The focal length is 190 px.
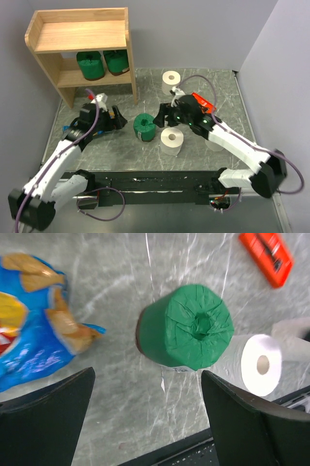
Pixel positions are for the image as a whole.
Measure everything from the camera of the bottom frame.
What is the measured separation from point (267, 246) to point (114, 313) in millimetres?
429

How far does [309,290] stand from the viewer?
586mm

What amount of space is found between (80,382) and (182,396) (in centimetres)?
27.6

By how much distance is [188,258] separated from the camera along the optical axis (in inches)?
14.77

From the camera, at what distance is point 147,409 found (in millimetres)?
337

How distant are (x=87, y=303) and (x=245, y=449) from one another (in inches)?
11.00

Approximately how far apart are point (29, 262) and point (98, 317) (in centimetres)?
11.0

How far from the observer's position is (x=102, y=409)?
0.302 m

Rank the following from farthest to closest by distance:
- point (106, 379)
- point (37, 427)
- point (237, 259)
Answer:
point (237, 259)
point (106, 379)
point (37, 427)

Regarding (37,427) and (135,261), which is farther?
(135,261)

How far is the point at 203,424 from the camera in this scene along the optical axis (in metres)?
0.397

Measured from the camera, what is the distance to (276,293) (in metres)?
0.508

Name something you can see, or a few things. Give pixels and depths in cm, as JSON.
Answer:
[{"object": "blue snack bag", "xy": [33, 330], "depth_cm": 17.9}, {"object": "white roll", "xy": [261, 364], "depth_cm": 32.8}, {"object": "green-wrapped roll", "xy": [193, 327], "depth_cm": 25.3}]

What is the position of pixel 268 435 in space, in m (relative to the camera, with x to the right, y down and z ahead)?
(0.037, 0.027, 0.060)

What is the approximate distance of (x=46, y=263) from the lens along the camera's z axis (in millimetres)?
248

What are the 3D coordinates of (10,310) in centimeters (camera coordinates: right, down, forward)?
(-14.3, -4.0, 18.6)

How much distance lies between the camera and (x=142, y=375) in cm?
33.2

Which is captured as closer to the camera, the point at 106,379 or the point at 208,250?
the point at 106,379
